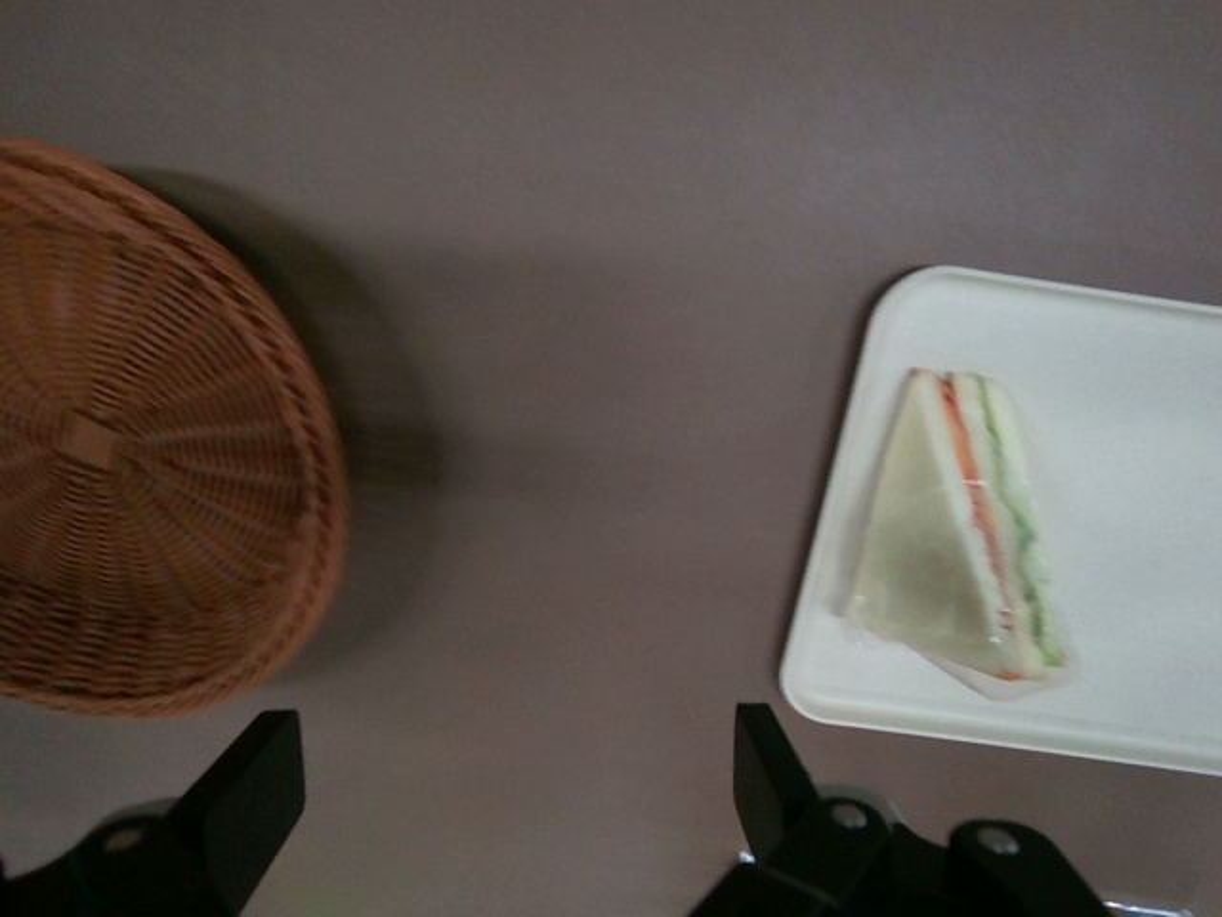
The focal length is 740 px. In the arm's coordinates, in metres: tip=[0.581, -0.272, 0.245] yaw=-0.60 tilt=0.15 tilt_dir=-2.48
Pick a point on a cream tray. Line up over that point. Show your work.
Cream tray: pixel (1146, 442)
Where the gripper would land: (610, 430)
Gap right in the image: about 0.280 m
Gap up in the image: about -0.006 m
Image right, in the arm's axes = (cos(yaw), sin(yaw)) = (cos(-0.60), sin(-0.60)) = (0.825, -0.565)
Image up, in the arm's axes = (-sin(yaw), cos(yaw)) = (0.565, 0.825)
Move = gap right * image right + gap up * image up = 0.280 * (0.825, -0.565) + (-0.006) * (0.565, 0.825) = (0.228, -0.163) m
Goal = tip + move = (0.581, -0.272) + (0.228, -0.163) = (0.809, -0.435) m
Length of the move = sqrt(0.228^2 + (-0.163)^2) = 0.280 m
Lined up already (within 0.02 m)? 0.280 >= 0.02, so no
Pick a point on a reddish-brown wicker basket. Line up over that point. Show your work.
Reddish-brown wicker basket: pixel (134, 442)
Where the gripper would land: (610, 430)
Gap right in the image: about -0.249 m
Gap up in the image: about -0.002 m
Image right, in the arm's axes = (cos(yaw), sin(yaw)) = (cos(-0.60), sin(-0.60)) = (0.825, -0.565)
Image up, in the arm's axes = (-sin(yaw), cos(yaw)) = (0.565, 0.825)
Move = gap right * image right + gap up * image up = -0.249 * (0.825, -0.565) + (-0.002) * (0.565, 0.825) = (-0.207, 0.139) m
Goal = tip + move = (0.581, -0.272) + (-0.207, 0.139) = (0.374, -0.133) m
Length of the move = sqrt((-0.207)^2 + 0.139^2) = 0.249 m
Lined up already (within 0.02 m)? 0.249 >= 0.02, so no
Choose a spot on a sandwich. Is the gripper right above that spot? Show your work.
Sandwich: pixel (955, 537)
Where the gripper would land: (610, 430)
Gap right in the image: about 0.178 m
Gap up in the image: about -0.051 m
Image right, in the arm's axes = (cos(yaw), sin(yaw)) = (cos(-0.60), sin(-0.60)) = (0.825, -0.565)
Image up, in the arm's axes = (-sin(yaw), cos(yaw)) = (0.565, 0.825)
Move = gap right * image right + gap up * image up = 0.178 * (0.825, -0.565) + (-0.051) * (0.565, 0.825) = (0.118, -0.143) m
Goal = tip + move = (0.581, -0.272) + (0.118, -0.143) = (0.699, -0.415) m
Length of the move = sqrt(0.118^2 + (-0.143)^2) = 0.185 m
Lined up (within 0.02 m)? 0.185 >= 0.02, so no
